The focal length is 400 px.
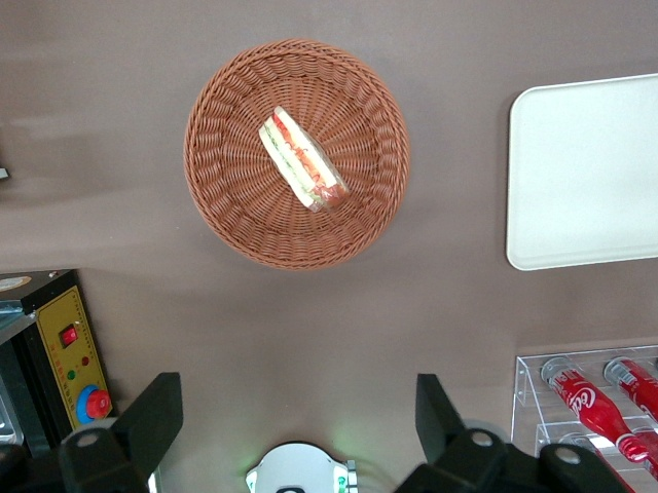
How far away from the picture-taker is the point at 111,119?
54.9 centimetres

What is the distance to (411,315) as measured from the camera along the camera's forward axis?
644 mm

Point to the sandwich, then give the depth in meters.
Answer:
[301,161], 0.471 meters

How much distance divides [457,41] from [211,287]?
497mm

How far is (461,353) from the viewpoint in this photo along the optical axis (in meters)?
0.67

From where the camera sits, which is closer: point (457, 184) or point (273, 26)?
point (273, 26)

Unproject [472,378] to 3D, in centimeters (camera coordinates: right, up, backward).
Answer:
(24.1, -21.7, -68.1)

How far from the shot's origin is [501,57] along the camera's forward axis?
1.736ft

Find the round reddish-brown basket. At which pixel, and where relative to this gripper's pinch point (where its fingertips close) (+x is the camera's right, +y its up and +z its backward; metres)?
(227, 195), offset (-0.136, 0.133, -0.403)

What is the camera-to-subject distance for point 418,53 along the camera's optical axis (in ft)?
1.73

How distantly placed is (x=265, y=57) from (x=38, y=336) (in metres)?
0.47

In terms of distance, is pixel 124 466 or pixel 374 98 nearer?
pixel 124 466

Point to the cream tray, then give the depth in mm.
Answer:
(587, 174), 576 mm

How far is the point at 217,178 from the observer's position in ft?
1.82

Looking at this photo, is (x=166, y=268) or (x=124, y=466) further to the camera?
(x=166, y=268)

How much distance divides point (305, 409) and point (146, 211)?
0.42m

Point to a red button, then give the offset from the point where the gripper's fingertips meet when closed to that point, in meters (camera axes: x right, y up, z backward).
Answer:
(69, 336), offset (-0.376, -0.073, -0.422)

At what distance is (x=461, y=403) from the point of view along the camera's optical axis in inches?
27.43

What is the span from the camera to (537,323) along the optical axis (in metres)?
0.65

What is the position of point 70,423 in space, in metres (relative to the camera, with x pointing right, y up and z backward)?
(-0.382, -0.252, -0.580)

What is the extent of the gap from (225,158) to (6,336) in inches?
13.72
